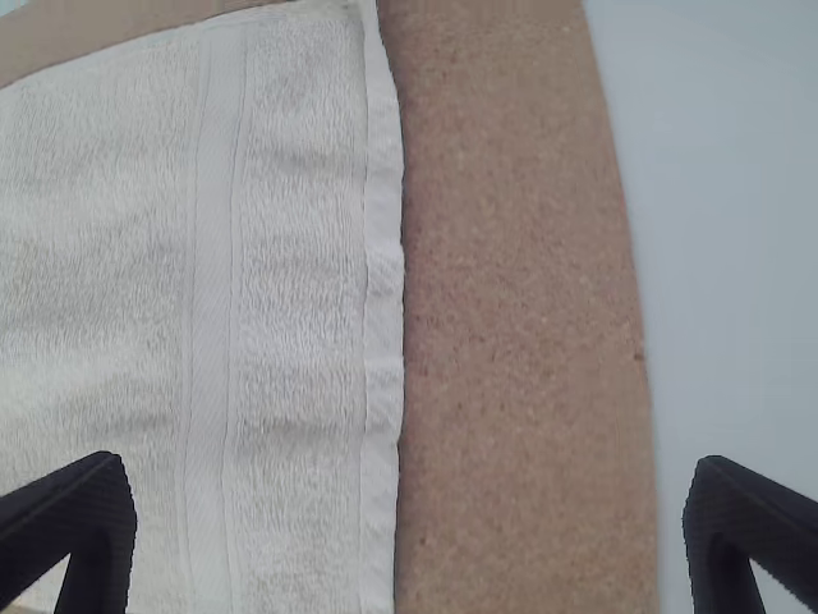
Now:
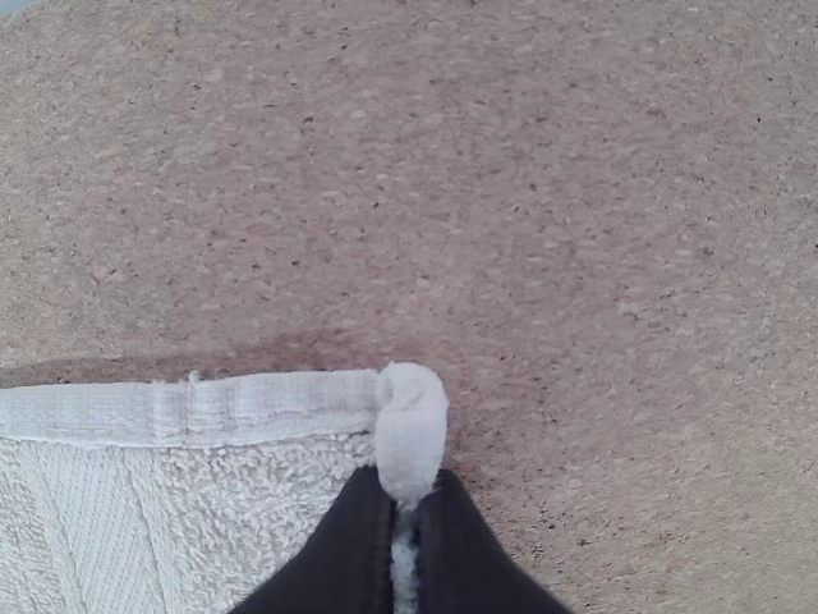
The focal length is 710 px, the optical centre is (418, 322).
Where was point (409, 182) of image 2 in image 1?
out of view
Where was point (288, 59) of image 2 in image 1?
out of view
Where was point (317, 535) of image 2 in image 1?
on the gripper
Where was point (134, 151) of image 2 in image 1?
out of view
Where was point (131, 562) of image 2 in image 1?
[245, 69]
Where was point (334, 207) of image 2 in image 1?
out of view
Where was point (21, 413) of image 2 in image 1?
[216, 27]
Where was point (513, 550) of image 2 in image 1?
[391, 48]
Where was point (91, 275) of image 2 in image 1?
out of view
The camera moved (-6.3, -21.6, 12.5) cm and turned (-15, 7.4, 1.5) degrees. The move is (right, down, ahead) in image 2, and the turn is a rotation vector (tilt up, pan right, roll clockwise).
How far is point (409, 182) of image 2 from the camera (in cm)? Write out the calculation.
Match in image 1: out of view, so can't triangulate
Estimated depth: about 9.9 cm
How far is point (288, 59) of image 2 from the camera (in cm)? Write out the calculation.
Match in image 1: out of view, so can't triangulate
Estimated depth: about 9.7 cm
